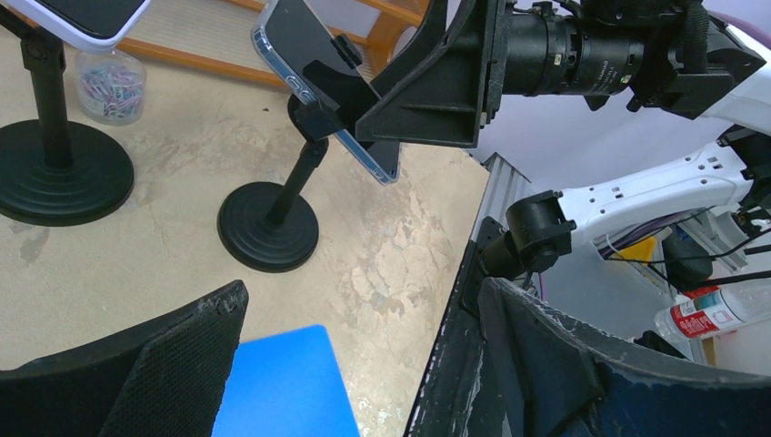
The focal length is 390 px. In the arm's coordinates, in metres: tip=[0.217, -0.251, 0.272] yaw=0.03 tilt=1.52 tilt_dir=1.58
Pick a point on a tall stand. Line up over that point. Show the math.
Tall stand: at (65, 164)
Spot straight below the gripper: (230, 425)
Error right in the image ≈ -0.198 m
Error up in the image ≈ 0.184 m
Image right, in the arm's axes = (cos(yaw), sin(yaw)) = (cos(0.03), sin(0.03)) = (1.000, 0.030)
Image up, in the arm's axes = (-sin(yaw), cos(yaw)) = (-0.030, 1.000)
Move = error right × image right + error up × image up = -0.198 × (1.000, 0.030) + 0.184 × (-0.030, 1.000) = (-0.204, 0.178) m
Target = tip + move = (0.217, -0.251) + (-0.204, 0.178) = (0.013, -0.073) m
Length of the move = √((-0.204)² + 0.178²) = 0.271 m
Already lined up (within 0.02 m)? 0.271 ≥ 0.02, so no
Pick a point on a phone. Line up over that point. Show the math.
Phone: at (290, 35)
Spot straight below the gripper: (230, 425)
Error right in the image ≈ -0.056 m, ignoring height (the point only appears right of the landing spot because of the viewpoint)
Error up in the image ≈ 0.174 m
Image right, in the arm's axes = (cos(yaw), sin(yaw)) = (cos(0.03), sin(0.03)) = (1.000, 0.030)
Image up, in the arm's axes = (-sin(yaw), cos(yaw)) = (-0.030, 1.000)
Move = error right × image right + error up × image up = -0.056 × (1.000, 0.030) + 0.174 × (-0.030, 1.000) = (-0.061, 0.172) m
Target = tip + move = (0.217, -0.251) + (-0.061, 0.172) = (0.156, -0.079) m
Length of the move = √((-0.061)² + 0.172²) = 0.182 m
Already lined up (within 0.02 m)? 0.182 ≥ 0.02, so no
